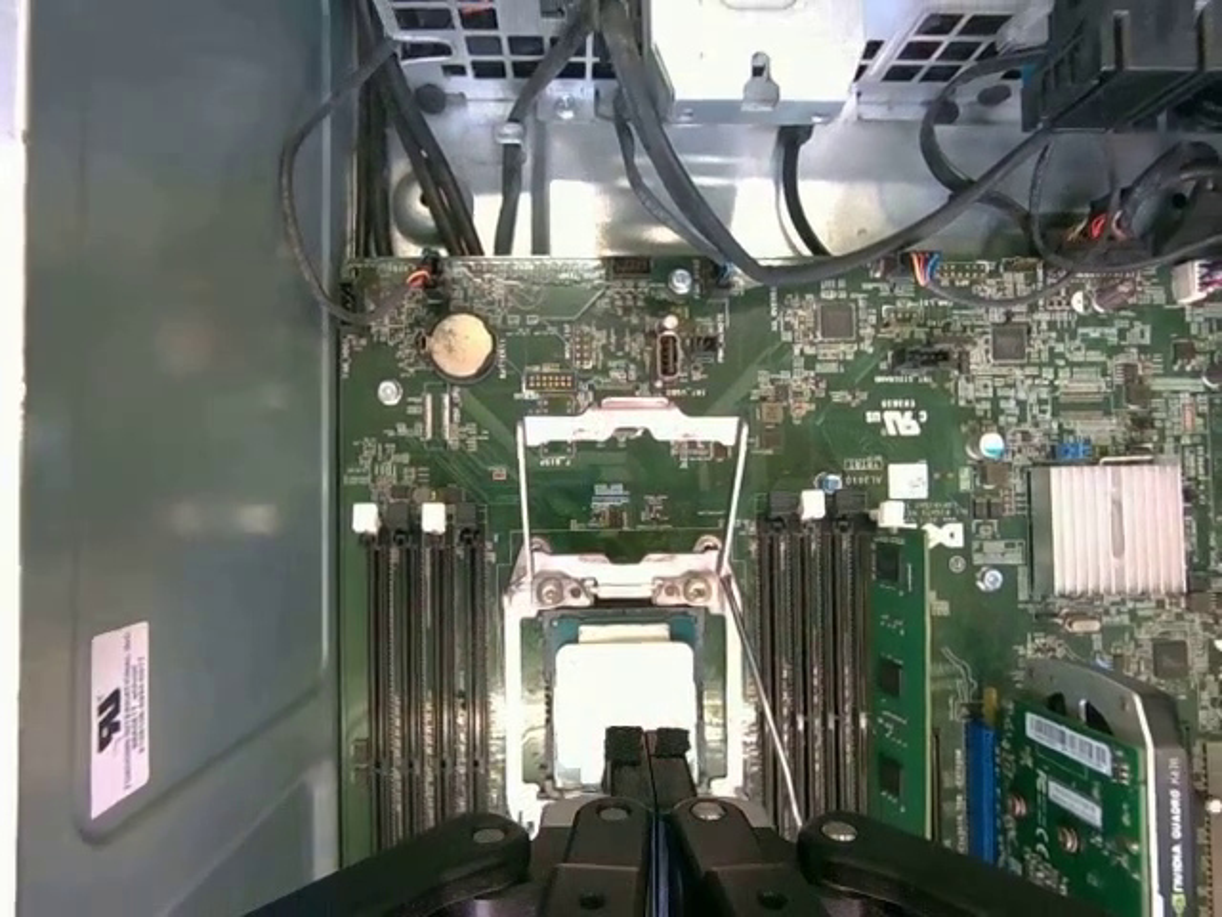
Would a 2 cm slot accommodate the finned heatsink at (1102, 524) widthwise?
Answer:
Nope
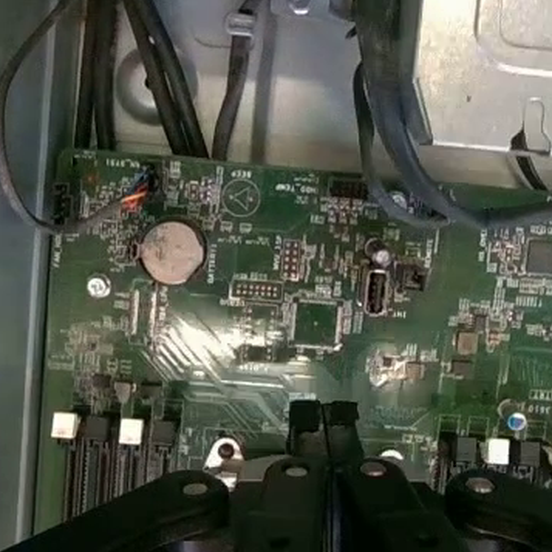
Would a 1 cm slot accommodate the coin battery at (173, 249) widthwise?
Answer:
Nope
